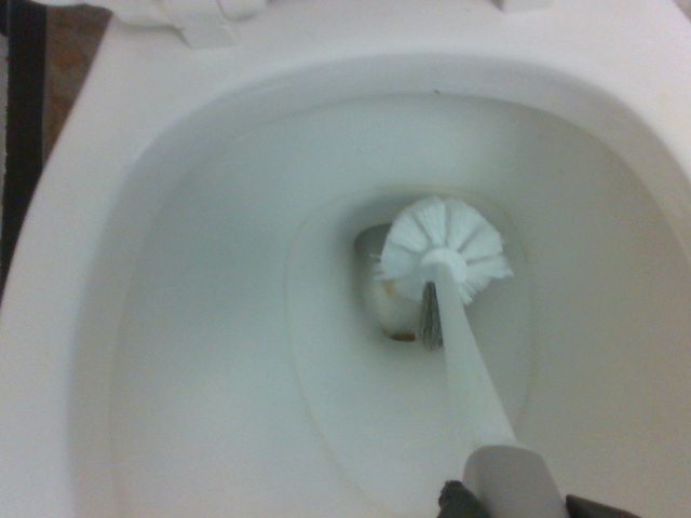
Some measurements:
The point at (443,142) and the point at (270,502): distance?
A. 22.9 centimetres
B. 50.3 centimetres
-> A. 22.9 centimetres
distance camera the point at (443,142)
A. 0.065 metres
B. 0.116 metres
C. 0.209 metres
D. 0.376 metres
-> D. 0.376 metres
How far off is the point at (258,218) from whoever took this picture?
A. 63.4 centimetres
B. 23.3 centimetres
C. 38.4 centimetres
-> C. 38.4 centimetres
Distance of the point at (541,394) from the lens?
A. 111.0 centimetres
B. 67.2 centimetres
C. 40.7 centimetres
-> C. 40.7 centimetres
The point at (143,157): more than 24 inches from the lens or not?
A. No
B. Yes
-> A. No
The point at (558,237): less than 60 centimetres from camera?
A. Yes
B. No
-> A. Yes
